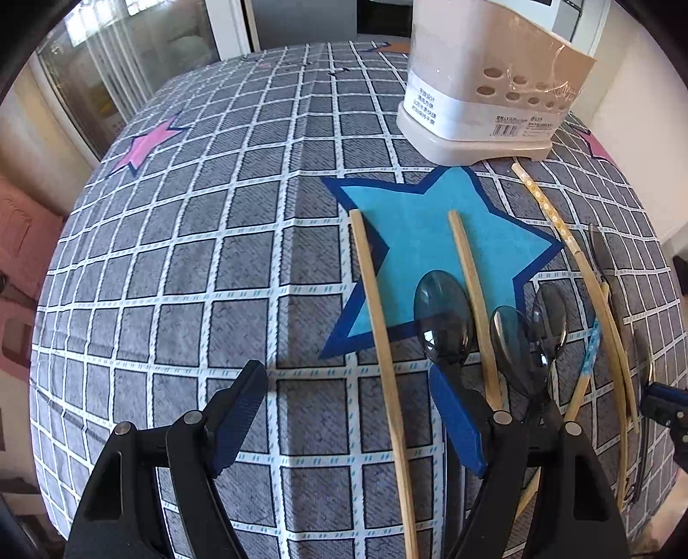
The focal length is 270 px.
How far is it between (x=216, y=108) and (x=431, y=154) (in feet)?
0.804

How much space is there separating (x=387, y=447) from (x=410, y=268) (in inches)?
3.63

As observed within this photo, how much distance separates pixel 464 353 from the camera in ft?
0.389

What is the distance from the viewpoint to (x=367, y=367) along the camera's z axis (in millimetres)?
121

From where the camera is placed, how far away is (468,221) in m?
0.152

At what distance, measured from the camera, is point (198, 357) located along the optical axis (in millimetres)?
123

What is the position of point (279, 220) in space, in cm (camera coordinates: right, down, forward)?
(-4.1, -4.5, 15.4)

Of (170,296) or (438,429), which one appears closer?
(438,429)

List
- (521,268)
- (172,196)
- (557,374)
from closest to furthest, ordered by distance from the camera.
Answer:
(557,374), (521,268), (172,196)

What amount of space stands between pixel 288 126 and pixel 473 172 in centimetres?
15.8

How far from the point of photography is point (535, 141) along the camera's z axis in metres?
0.160

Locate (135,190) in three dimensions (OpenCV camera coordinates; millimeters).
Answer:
(-200, -98, 177)

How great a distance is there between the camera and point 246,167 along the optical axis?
17.5 centimetres

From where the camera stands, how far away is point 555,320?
127mm

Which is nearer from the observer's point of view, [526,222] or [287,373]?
[287,373]

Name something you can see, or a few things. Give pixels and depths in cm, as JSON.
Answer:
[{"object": "beige perforated plastic cutlery holder", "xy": [486, 94], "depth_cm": 11.5}, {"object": "smoky translucent plastic spoon", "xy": [443, 318], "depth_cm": 12.4}, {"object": "long bare bamboo chopstick", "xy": [379, 326], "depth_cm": 12.6}, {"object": "worktop", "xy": [241, 267], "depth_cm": 14.2}]

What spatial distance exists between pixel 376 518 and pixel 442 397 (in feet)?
0.230

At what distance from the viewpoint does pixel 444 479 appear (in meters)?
0.099
